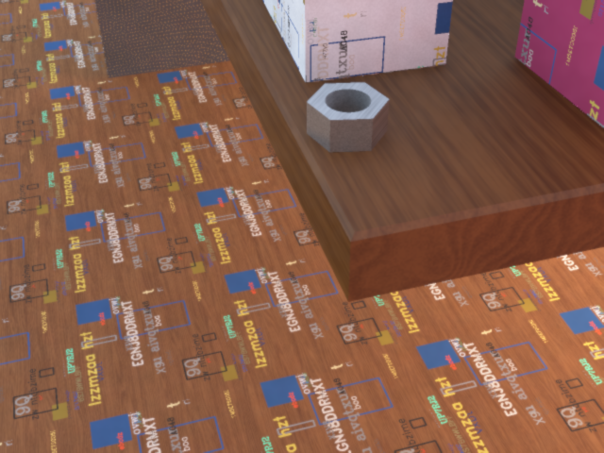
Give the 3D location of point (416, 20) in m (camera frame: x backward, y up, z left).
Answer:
(-0.329, 0.082, -0.045)

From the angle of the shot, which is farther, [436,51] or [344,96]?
[436,51]

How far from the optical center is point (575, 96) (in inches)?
12.48

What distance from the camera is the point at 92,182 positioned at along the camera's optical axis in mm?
1849

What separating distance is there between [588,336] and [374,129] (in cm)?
129.6

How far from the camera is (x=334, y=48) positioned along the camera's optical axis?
1.074 feet

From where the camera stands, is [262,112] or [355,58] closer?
[355,58]

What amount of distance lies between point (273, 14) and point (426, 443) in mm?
1039

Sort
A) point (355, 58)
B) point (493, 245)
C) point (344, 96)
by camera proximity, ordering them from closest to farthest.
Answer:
point (493, 245)
point (344, 96)
point (355, 58)

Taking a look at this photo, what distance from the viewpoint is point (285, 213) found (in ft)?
5.760

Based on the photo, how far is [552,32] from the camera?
321mm

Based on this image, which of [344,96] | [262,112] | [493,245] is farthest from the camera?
[262,112]

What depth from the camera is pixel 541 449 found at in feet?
4.220

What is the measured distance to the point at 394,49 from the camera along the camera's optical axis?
33.4 cm

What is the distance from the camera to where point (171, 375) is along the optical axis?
1.409 m

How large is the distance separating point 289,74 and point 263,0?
7.1 centimetres

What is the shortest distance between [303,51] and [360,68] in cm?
2.5

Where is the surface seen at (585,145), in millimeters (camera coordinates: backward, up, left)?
(-298, 29, -102)

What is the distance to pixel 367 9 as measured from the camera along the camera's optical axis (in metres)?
0.321

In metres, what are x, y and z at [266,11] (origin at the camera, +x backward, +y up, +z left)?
(-0.388, 0.100, 0.017)

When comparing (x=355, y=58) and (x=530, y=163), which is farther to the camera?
(x=355, y=58)

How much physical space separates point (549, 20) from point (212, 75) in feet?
6.458

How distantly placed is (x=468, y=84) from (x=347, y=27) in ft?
0.177
